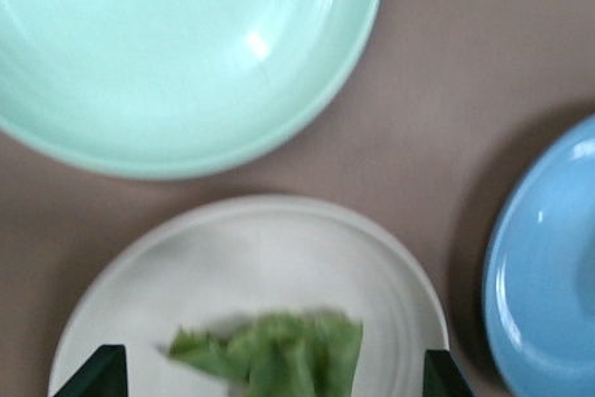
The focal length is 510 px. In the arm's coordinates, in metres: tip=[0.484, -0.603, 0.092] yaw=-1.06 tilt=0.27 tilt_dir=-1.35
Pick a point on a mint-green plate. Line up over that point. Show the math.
Mint-green plate: pixel (152, 21)
Where the gripper would land: (242, 281)
Gap right in the picture ≈ -0.034 m
Gap up in the picture ≈ 0.123 m
Picture right, in the arm's axes = (cos(yaw), sin(yaw)) = (cos(-1.06), sin(-1.06)) = (0.489, -0.872)
Picture up, in the arm's axes = (-sin(yaw), cos(yaw)) = (0.872, 0.489)
Move = gap right × picture right + gap up × picture up = -0.034 × (0.489, -0.872) + 0.123 × (0.872, 0.489) = (0.091, 0.090) m
Target = tip + move = (0.484, -0.603) + (0.091, 0.090) = (0.575, -0.513) m
Length of the move = √(0.091² + 0.090²) = 0.128 m
Lined up already (within 0.02 m)? 0.128 ≥ 0.02, so no
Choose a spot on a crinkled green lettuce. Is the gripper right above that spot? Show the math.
Crinkled green lettuce: pixel (294, 362)
Where the gripper would land: (242, 281)
Gap right in the picture ≈ 0.022 m
Gap up in the picture ≈ -0.040 m
Picture right, in the arm's axes = (cos(yaw), sin(yaw)) = (cos(-1.06), sin(-1.06)) = (0.489, -0.872)
Picture up, in the arm's axes = (-sin(yaw), cos(yaw)) = (0.872, 0.489)
Move = gap right × picture right + gap up × picture up = 0.022 × (0.489, -0.872) + (-0.040) × (0.872, 0.489) = (-0.024, -0.039) m
Target = tip + move = (0.484, -0.603) + (-0.024, -0.039) = (0.460, -0.642) m
Length of the move = √((-0.024)² + (-0.039)²) = 0.046 m
Lined up (within 0.02 m)? 0.046 ≥ 0.02, so no
